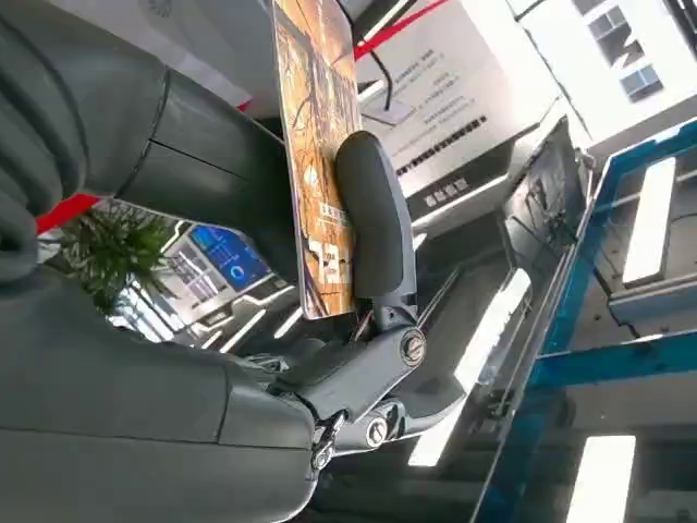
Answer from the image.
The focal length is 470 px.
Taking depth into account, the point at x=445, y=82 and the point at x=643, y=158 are 243 cm apart.
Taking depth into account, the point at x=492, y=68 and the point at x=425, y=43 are 81 cm apart.
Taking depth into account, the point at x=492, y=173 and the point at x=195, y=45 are 488 cm apart.
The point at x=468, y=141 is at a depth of 559 cm.
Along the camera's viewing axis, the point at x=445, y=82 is 534 cm out.
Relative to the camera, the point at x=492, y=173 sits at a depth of 567 cm.
